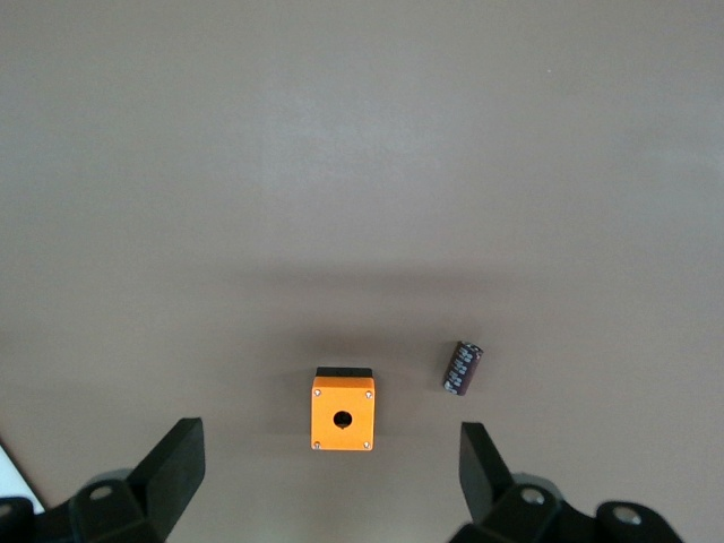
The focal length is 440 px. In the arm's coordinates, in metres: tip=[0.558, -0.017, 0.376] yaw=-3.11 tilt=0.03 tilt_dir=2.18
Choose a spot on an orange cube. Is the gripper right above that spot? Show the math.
Orange cube: pixel (343, 414)
Where the gripper would land: (348, 279)
Gap right in the image ≈ -0.009 m
Gap up in the image ≈ -0.162 m
Image right, in the arm's axes = (cos(yaw), sin(yaw)) = (cos(-3.11), sin(-3.11)) = (-1.000, -0.032)
Image up, in the arm's axes = (-sin(yaw), cos(yaw)) = (0.032, -1.000)
Move = gap right * image right + gap up * image up = -0.009 * (-1.000, -0.032) + (-0.162) * (0.032, -1.000) = (0.004, 0.162) m
New position = tip + move = (0.558, -0.017) + (0.004, 0.162) = (0.562, 0.145) m
Length of the move = sqrt(0.004^2 + 0.162^2) = 0.162 m
Lined up (within 0.02 m)? 0.162 >= 0.02, so no
